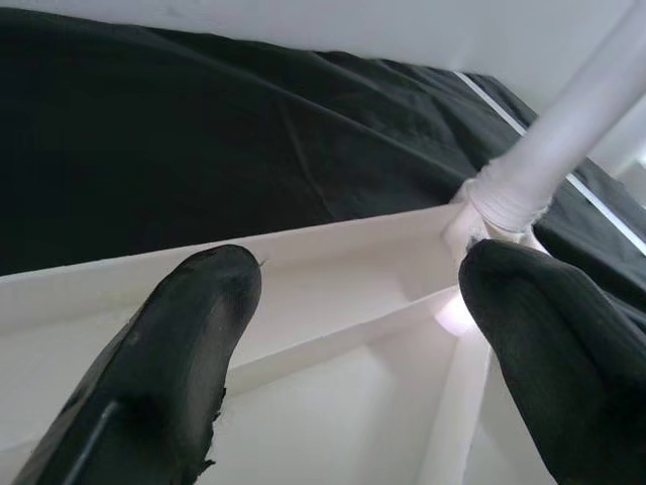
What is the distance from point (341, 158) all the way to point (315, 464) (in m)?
0.26

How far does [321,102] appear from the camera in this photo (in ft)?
1.37

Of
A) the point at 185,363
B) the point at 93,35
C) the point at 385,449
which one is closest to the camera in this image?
the point at 185,363

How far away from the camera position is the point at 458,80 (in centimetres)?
69.4

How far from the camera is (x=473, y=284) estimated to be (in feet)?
0.31

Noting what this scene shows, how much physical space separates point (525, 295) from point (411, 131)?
0.42 m

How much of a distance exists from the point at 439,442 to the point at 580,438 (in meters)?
0.18

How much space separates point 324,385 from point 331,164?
0.20 metres

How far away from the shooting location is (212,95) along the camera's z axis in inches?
14.29

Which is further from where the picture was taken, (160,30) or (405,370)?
(160,30)

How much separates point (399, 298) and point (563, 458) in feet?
0.69

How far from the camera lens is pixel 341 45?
495 millimetres

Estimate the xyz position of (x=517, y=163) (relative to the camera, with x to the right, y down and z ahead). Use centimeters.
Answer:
(13.0, -5.3, 28.0)

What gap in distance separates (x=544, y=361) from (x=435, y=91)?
58.5 centimetres

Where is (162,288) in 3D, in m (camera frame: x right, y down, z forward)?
(-0.030, 0.008, 0.073)

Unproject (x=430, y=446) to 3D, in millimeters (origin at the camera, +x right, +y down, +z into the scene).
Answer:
(55, 110, 219)

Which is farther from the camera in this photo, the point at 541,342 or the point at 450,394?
the point at 450,394

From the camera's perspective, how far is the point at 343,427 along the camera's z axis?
0.684ft

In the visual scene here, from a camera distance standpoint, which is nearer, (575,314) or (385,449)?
(575,314)

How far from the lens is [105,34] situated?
346 mm

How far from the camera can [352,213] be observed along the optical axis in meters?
0.33

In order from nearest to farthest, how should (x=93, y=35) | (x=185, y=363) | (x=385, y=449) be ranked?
(x=185, y=363), (x=385, y=449), (x=93, y=35)

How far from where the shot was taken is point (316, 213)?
12.24 inches
